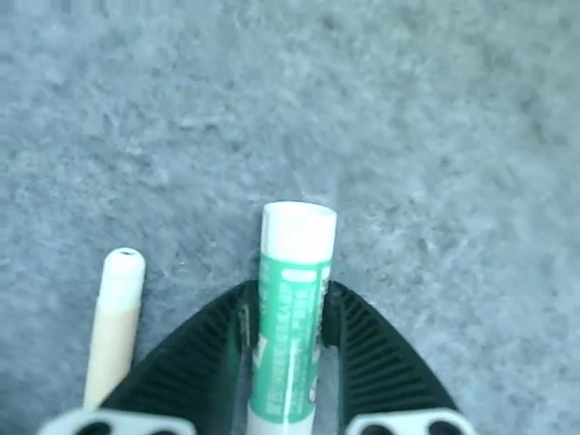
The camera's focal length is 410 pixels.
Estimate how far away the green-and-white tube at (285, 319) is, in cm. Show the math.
Physical size ≈ 1.7 cm
Edges: (260, 317), (321, 322)
Size in the image = sqrt((321 - 260)^2 + (322 - 317)^2) = 61 px
Distance from the camera = focal length * physical size / size in the image = 410 * 1.7 / 61 = 11.4 cm
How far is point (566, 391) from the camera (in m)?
0.131
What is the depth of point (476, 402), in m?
0.132
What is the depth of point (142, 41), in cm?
11.0
